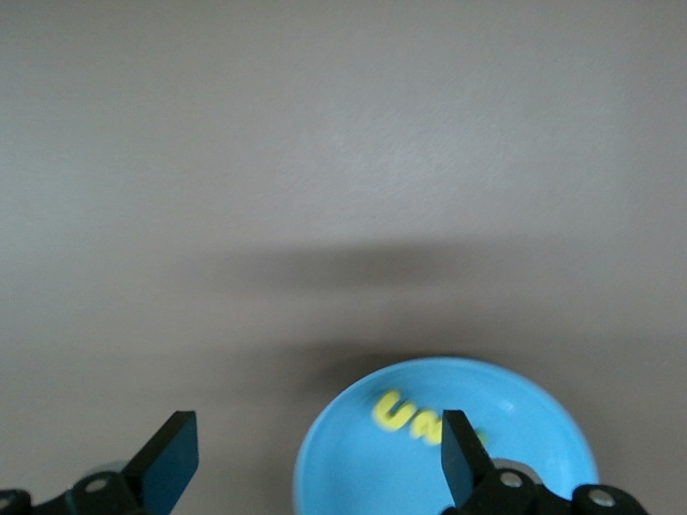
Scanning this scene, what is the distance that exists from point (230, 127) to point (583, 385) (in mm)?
298

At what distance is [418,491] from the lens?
295 mm

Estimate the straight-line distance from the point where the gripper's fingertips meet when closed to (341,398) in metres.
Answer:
0.114

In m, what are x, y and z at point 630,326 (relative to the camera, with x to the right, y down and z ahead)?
(0.187, 0.042, 0.271)

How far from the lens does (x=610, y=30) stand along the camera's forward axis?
0.825 ft

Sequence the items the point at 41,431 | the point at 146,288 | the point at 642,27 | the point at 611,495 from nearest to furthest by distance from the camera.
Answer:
the point at 611,495 < the point at 642,27 < the point at 146,288 < the point at 41,431

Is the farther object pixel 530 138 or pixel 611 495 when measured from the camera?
pixel 530 138

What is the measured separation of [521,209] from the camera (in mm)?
270

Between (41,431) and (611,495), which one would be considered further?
(41,431)

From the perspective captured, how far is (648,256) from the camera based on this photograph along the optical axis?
0.869 ft

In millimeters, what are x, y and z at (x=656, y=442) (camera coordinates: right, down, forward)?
(209, 122, 279)

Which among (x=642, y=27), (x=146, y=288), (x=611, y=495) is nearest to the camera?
(x=611, y=495)

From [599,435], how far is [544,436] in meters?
0.043

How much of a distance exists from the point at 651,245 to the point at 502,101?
0.434 feet

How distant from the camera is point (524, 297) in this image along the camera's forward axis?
276 millimetres

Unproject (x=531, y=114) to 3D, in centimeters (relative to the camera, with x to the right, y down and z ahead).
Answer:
(11.7, -9.4, 26.2)

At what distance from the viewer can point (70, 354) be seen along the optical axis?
1.044ft

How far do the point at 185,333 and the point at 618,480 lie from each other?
323 millimetres

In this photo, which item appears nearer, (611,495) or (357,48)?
(611,495)

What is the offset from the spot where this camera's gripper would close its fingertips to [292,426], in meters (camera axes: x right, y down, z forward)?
(-0.030, 0.059, 0.142)

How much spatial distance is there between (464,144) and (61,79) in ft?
0.933

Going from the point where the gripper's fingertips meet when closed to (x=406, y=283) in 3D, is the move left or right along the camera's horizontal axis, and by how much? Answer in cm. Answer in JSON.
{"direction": "right", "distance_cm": 5.1}

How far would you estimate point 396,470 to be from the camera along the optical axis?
295mm

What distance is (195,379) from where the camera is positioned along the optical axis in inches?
12.19

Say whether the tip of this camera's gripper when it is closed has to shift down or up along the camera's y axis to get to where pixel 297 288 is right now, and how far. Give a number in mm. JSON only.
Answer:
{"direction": "up", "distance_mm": 44}

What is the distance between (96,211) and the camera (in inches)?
11.89

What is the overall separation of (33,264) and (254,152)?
0.193 metres
